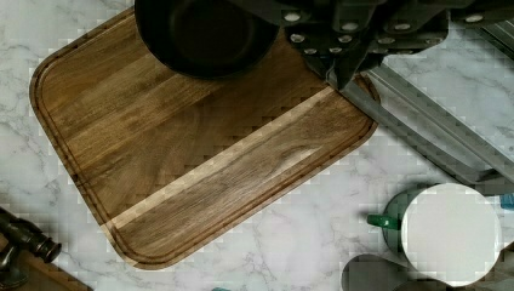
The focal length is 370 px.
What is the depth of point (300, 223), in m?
0.487
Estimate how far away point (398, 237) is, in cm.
42.3
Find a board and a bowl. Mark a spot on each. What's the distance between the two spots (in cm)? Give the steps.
Board: at (200, 146), depth: about 48.5 cm
Bowl: at (203, 36), depth: about 49.3 cm
Gap in the image plane: about 14.4 cm
Depth gap = 49.3 - 48.5 = 0.8 cm
Distance = sqrt(gap in the image plane^2 + depth gap^2) = sqrt(14.4^2 + 0.8^2) = 14.4 cm
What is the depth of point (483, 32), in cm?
51.8
